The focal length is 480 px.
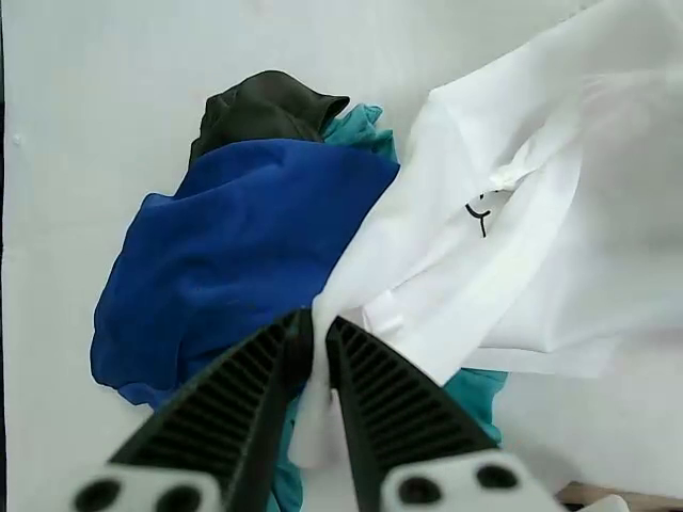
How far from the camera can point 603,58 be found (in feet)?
0.747

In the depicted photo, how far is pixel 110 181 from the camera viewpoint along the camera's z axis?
41.5 cm

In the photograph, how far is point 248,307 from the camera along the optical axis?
0.891ft

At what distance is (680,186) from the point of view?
0.769ft

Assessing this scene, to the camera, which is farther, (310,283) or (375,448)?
(310,283)

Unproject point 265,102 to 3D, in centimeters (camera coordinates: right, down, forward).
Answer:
(-4.7, -9.5, 30.1)

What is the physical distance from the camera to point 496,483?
0.249ft

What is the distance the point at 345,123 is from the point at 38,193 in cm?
31.7

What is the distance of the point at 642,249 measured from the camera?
0.805ft

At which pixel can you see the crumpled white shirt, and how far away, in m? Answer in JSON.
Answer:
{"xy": [534, 213], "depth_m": 0.242}

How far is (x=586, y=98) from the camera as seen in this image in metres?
0.235

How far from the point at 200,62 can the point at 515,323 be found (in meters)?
0.312

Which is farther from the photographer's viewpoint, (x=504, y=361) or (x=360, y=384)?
(x=504, y=361)

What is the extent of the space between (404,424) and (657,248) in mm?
216

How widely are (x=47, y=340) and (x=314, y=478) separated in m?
0.273

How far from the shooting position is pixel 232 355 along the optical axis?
10.8 centimetres

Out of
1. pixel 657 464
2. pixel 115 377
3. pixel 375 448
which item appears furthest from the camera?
pixel 115 377

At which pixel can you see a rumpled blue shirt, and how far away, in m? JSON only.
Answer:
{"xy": [235, 256], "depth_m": 0.282}

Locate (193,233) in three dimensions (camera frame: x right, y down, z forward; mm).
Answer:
(-89, -13, 290)
